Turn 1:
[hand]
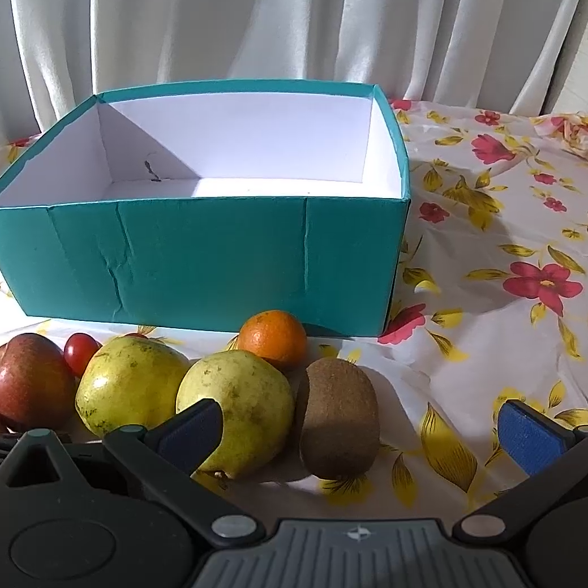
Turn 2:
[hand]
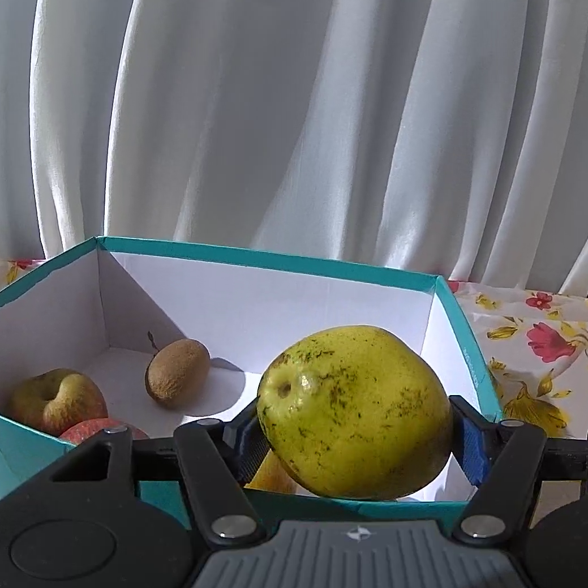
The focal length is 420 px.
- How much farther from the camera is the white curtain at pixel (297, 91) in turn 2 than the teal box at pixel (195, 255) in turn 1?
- 8.5 inches
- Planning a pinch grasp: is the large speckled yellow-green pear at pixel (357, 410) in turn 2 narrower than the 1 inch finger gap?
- No
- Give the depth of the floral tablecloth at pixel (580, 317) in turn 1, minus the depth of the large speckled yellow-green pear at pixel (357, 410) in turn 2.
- 8.9 inches
